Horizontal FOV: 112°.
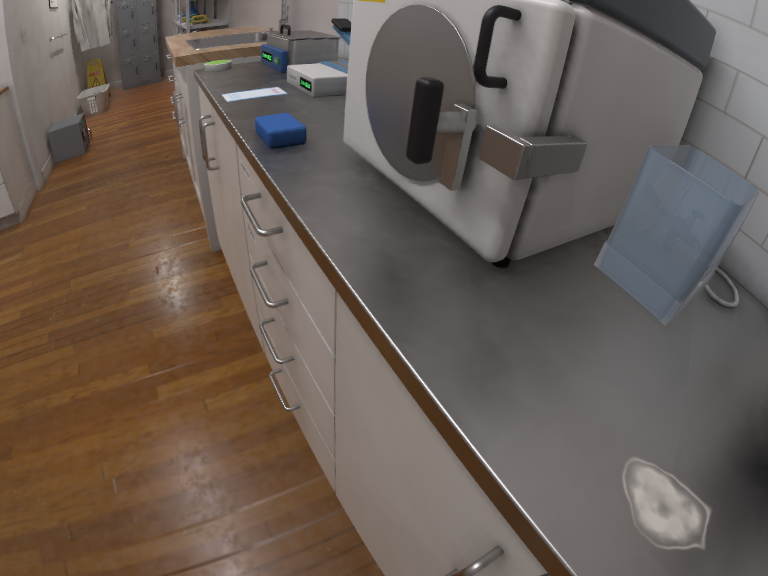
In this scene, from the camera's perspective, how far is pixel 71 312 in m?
1.34

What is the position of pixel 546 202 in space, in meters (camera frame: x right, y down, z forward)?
(0.153, -0.081, 0.344)

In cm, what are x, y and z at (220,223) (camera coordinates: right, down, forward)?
(-61.0, -24.1, 136.8)

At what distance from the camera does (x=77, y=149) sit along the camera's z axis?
251.2cm

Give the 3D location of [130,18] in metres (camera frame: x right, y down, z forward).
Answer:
(-3.498, -3.719, 3.718)

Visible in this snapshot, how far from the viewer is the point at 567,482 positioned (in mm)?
227

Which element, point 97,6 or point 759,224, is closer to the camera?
point 759,224

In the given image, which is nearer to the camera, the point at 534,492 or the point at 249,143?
the point at 534,492

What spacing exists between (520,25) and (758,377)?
0.46 meters

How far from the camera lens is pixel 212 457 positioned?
3.337 ft

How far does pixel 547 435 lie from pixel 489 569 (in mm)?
168

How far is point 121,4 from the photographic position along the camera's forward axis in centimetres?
350.8

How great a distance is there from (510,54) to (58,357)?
5.615ft

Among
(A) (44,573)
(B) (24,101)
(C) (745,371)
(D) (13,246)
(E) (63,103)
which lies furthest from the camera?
(E) (63,103)

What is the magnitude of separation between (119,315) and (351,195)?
1.40m

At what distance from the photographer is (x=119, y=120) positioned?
3.24 metres

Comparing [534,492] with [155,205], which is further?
[155,205]

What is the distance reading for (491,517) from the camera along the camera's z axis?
0.27 m

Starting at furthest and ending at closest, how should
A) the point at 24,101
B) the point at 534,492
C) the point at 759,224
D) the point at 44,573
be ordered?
the point at 24,101 > the point at 44,573 > the point at 759,224 > the point at 534,492

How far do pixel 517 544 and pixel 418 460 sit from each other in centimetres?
14.0

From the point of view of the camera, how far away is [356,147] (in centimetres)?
53.2

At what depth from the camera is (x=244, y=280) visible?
1133 millimetres

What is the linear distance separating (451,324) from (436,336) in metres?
0.02
